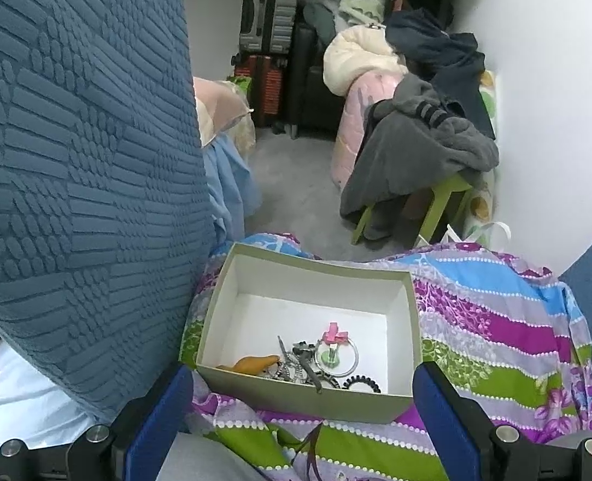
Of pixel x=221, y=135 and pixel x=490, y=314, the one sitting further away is pixel x=221, y=135.
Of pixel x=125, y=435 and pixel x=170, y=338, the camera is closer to pixel x=125, y=435.
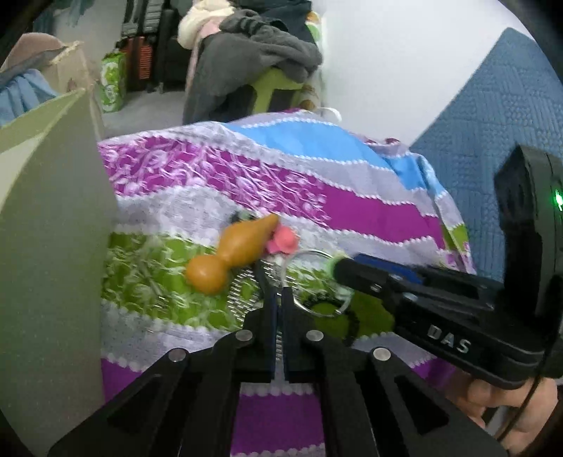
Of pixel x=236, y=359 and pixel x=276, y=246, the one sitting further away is pixel x=276, y=246.
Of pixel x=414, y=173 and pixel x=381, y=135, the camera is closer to pixel x=414, y=173.
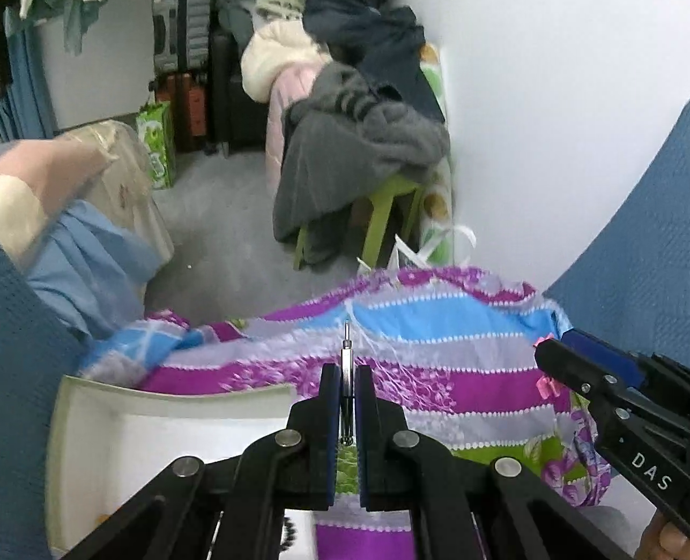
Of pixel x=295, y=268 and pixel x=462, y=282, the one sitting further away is pixel x=295, y=268.
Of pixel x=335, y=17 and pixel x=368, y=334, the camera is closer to pixel x=368, y=334.
